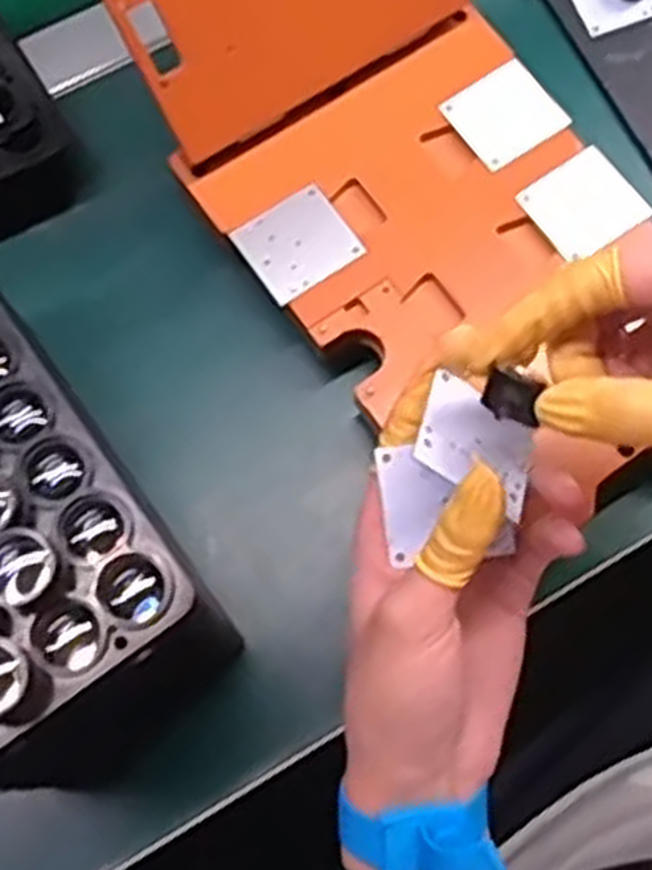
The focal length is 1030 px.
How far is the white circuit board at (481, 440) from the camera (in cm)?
36.0
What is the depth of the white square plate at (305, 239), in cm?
48.0
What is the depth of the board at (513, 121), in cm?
50.1
